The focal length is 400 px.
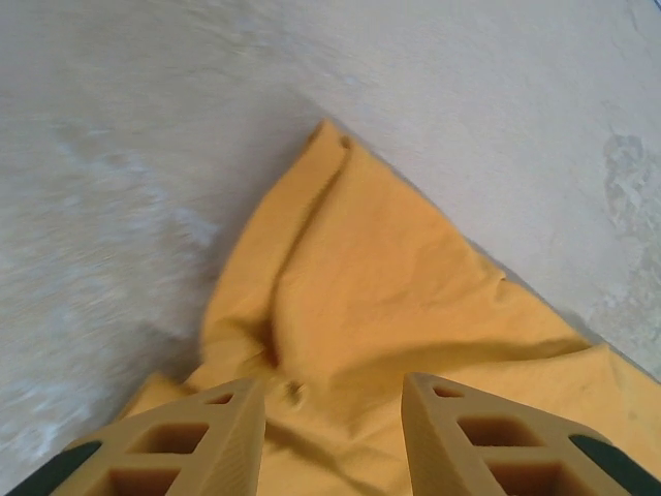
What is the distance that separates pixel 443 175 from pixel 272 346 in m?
0.135

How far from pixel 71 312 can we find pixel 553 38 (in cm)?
32.8

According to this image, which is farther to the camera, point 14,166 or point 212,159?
point 212,159

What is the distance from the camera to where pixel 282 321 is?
0.169m

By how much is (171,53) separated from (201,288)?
97 mm

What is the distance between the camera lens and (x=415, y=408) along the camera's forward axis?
0.264 ft

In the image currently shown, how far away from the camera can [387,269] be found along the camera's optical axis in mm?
204

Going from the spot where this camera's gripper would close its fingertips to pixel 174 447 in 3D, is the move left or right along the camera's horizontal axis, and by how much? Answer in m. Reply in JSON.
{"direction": "left", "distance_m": 0.029}

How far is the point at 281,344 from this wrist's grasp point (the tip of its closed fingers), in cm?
7.9

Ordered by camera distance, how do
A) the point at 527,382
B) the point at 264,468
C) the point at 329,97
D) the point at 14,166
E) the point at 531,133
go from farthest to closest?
the point at 531,133 → the point at 527,382 → the point at 329,97 → the point at 264,468 → the point at 14,166

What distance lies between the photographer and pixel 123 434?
0.067 metres

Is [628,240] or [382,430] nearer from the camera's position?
[382,430]

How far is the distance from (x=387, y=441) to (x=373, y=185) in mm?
128

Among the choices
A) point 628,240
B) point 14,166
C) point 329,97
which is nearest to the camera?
point 14,166

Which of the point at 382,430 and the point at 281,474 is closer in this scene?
the point at 281,474

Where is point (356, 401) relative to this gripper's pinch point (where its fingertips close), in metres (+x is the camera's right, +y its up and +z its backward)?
(0.013, -0.039, -0.094)

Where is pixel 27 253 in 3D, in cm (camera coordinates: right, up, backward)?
(-10.5, -0.3, -14.0)

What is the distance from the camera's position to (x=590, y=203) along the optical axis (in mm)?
292

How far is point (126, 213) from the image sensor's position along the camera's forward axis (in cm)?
15.4

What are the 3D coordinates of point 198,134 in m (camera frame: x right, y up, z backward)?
(-0.053, 0.046, -0.167)

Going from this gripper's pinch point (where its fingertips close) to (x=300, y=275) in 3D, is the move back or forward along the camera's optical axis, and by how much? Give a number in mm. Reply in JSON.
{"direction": "forward", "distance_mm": 78}

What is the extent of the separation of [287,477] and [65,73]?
7.37 inches

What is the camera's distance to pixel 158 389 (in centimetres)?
14.4

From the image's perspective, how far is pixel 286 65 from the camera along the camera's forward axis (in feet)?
0.607

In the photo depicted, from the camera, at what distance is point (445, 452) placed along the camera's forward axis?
6.1cm

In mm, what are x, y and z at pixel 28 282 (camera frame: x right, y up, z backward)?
(-105, -13, -140)
